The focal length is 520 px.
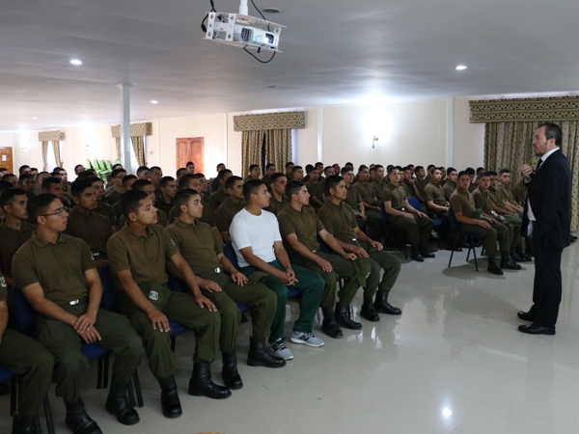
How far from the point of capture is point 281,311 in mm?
3434

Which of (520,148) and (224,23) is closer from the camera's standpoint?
(224,23)

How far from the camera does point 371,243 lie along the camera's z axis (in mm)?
4520

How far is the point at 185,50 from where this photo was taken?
5949 mm

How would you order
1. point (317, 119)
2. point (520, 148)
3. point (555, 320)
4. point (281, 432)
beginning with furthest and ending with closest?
point (317, 119) → point (520, 148) → point (555, 320) → point (281, 432)

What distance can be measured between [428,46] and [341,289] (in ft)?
10.1

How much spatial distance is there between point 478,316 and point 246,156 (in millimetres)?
9879

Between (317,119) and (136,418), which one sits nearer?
(136,418)

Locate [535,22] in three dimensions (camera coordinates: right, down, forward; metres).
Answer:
(2.21, -1.75, 4.68)

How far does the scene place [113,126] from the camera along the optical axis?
17.2 meters

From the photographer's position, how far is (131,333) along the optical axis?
263cm

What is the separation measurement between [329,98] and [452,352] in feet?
25.9

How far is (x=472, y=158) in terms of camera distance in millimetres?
10406

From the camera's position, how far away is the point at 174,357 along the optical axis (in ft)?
9.00

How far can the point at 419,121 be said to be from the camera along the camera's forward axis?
1089 cm

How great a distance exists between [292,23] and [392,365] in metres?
3.12

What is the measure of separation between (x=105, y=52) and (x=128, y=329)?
443cm

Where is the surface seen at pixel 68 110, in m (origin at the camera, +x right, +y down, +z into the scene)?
(-5.66, -2.72, 13.26)

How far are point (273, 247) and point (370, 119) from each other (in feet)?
26.9

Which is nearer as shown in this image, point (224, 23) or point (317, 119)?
point (224, 23)

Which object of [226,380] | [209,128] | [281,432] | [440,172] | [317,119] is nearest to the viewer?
[281,432]

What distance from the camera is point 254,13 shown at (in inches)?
173

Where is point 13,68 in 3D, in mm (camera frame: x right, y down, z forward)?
(-3841, -2065, 7234)
